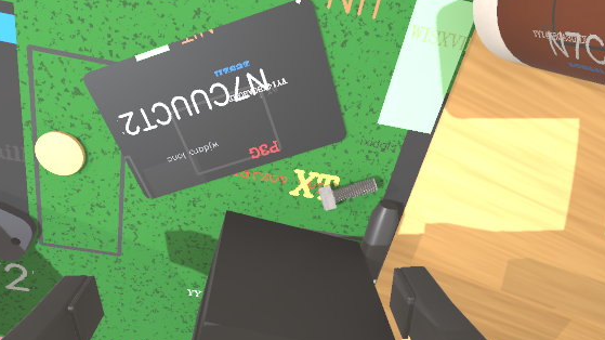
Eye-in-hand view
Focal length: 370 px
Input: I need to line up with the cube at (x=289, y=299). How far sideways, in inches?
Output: right: 0.6 in
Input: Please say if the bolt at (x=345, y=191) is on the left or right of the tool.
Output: right
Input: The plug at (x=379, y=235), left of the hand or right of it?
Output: right
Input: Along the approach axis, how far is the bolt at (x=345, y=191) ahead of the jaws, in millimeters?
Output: about 33 mm
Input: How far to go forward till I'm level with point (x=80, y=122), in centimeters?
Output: about 3.8 cm
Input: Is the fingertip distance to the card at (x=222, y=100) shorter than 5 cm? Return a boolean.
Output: false
